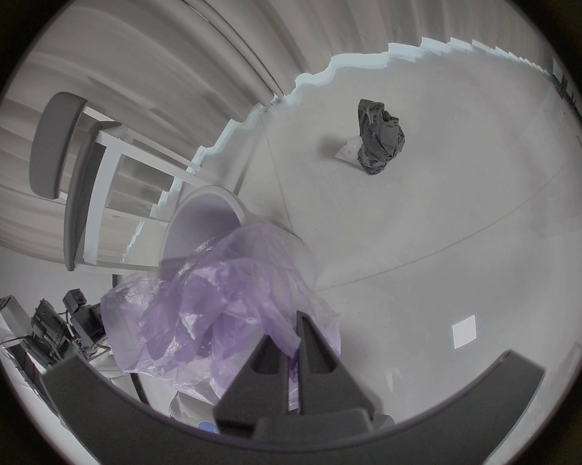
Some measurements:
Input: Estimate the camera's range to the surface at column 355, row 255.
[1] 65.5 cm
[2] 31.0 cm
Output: 2
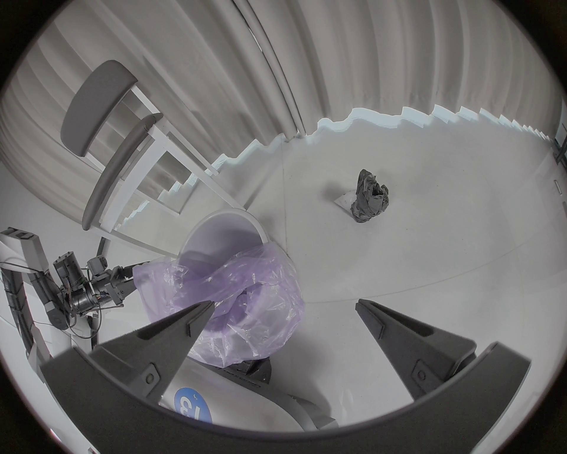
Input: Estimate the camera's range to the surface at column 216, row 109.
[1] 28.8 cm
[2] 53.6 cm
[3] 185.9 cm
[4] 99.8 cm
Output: 2
